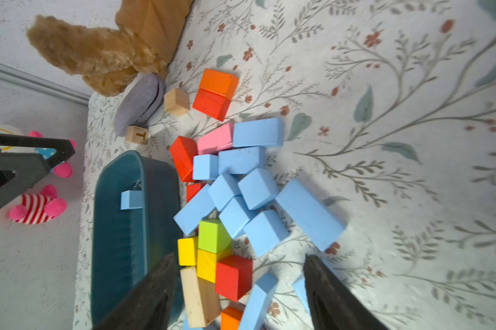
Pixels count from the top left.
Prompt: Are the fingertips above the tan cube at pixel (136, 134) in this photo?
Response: No.

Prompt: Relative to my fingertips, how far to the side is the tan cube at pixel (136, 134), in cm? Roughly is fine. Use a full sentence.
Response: To line the gripper up with the tan cube at pixel (136, 134), it needs to move 21 centimeters to the left.

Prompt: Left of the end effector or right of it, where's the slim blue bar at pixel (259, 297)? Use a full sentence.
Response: Relative to the end effector, the slim blue bar at pixel (259, 297) falls on the right.

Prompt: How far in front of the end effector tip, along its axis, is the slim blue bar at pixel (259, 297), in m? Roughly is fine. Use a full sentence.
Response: Measured along the approach axis, the fingertips are short of the slim blue bar at pixel (259, 297) by 0.04 meters.

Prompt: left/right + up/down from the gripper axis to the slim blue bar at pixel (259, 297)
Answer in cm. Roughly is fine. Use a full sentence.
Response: It's 2 centimeters to the right and 10 centimeters down in the gripper's frame.

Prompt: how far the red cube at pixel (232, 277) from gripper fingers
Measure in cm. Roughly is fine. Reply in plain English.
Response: Straight-line range from the fingertips to the red cube at pixel (232, 277): 12 centimeters.

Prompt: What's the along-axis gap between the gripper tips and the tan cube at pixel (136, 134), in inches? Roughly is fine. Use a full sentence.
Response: Ignoring sideways offset, the tan cube at pixel (136, 134) is ahead of the fingertips along the gripper's pointing direction by 11 inches.

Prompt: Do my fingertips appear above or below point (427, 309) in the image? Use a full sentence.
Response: The fingertips appear above point (427, 309) in the image.

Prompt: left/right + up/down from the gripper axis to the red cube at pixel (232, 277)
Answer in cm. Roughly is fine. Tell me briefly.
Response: It's 1 centimeter to the left and 10 centimeters down.

